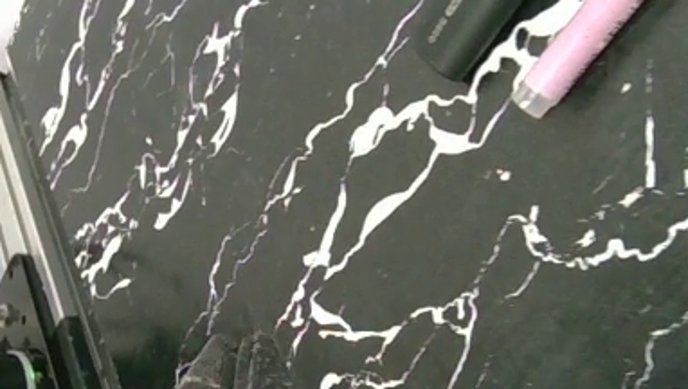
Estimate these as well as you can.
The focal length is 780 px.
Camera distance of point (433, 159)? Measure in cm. 24.5 centimetres.
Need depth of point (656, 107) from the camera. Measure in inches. 7.7 inches.
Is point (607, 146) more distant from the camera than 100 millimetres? Yes.
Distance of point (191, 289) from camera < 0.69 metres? Yes.
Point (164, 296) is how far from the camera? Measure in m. 0.345 metres.
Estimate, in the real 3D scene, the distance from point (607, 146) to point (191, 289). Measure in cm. 19.1 centimetres.
